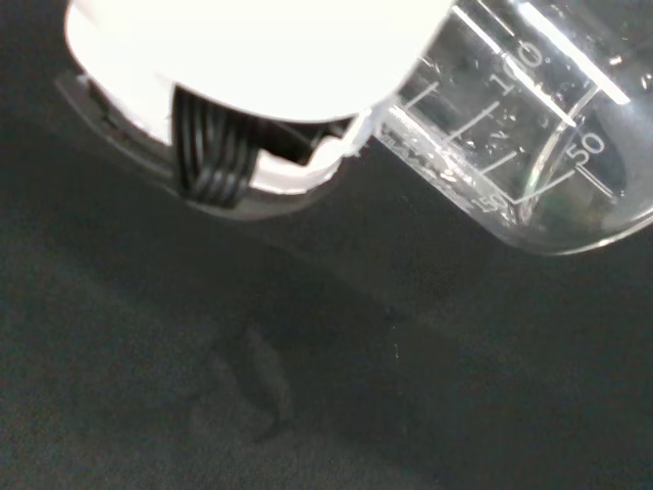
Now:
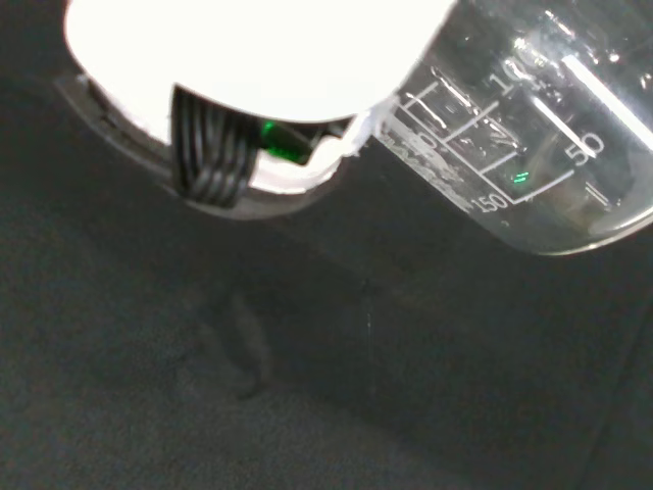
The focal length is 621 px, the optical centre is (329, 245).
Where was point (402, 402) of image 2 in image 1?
[437, 441]
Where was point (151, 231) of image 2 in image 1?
[159, 262]
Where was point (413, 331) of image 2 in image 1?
[446, 362]
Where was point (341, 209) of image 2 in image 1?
[360, 233]
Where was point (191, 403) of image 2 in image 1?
[206, 445]
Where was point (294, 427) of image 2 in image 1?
[319, 470]
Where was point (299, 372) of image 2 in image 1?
[322, 409]
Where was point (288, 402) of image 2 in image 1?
[311, 443]
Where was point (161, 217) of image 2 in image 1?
[170, 247]
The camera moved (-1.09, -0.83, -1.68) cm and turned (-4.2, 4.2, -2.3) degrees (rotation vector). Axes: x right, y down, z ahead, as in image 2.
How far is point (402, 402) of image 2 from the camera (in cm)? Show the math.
Match in image 1: (437, 441)
Lens distortion: small
Corrected for the turn = (437, 441) rotated by (4.2, -4.2, 2.3) degrees = (382, 394)
Parallax in x = 382 − 402 = -20 px
Pixels from centre = 382 − 329 = 53 px
Depth = (focal length × move right − pixels from centre × move ahead) ÷ parallax = (621 × (-1.09) − 53 × (-1.68)) ÷ (-20) = (-676.89 − (-89.04)) ÷ (-20) = -587.85 ÷ (-20) = 29.4 cm
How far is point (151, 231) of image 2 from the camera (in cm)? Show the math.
Match in image 1: (159, 262)
Lens distortion: small
Corrected for the turn = (159, 262) rotated by (4.2, -4.2, 2.3) degrees = (109, 208)
Parallax in x = 109 − 151 = -42 px
Pixels from centre = 109 − 329 = -220 px
Depth = (focal length × move right − pixels from centre × move ahead) ÷ parallax = (621 × (-1.09) − (-220) × (-1.68)) ÷ (-42) = (-676.89 − 369.6) ÷ (-42) = -1046.49 ÷ (-42) = 24.9 cm
